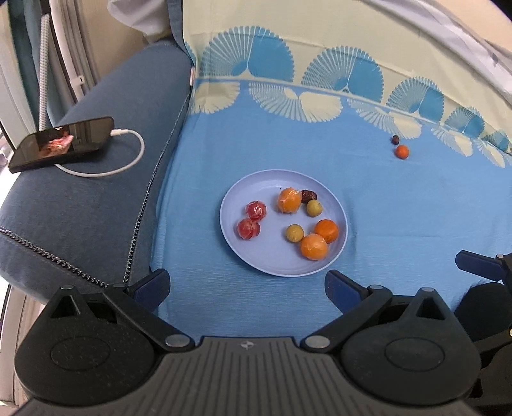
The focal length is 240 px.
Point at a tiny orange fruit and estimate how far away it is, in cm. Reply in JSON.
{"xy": [326, 228], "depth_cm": 33.4}
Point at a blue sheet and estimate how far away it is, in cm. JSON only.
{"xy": [440, 203], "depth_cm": 41.5}
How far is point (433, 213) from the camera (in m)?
0.40
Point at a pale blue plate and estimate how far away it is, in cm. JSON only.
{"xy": [269, 252], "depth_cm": 33.7}
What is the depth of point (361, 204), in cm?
40.3
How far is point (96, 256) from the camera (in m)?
0.21
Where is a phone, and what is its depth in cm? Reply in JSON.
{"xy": [59, 145], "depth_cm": 21.9}
